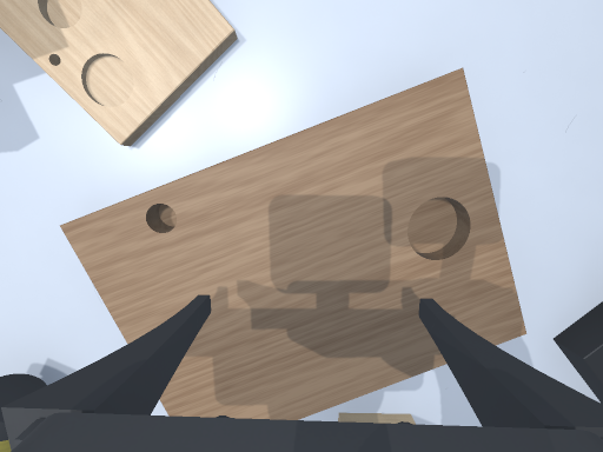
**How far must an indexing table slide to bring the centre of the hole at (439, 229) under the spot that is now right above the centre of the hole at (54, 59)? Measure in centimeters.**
21

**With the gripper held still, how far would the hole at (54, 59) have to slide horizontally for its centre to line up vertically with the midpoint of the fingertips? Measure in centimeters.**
16

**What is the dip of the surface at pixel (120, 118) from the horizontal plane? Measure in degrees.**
0

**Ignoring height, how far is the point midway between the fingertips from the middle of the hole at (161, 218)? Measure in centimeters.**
8

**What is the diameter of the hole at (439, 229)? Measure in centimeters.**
4

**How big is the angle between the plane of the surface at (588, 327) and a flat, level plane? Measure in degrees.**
90

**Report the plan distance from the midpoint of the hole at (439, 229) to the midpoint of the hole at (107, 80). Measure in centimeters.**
19

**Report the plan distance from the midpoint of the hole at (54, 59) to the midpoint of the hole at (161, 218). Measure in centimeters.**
9

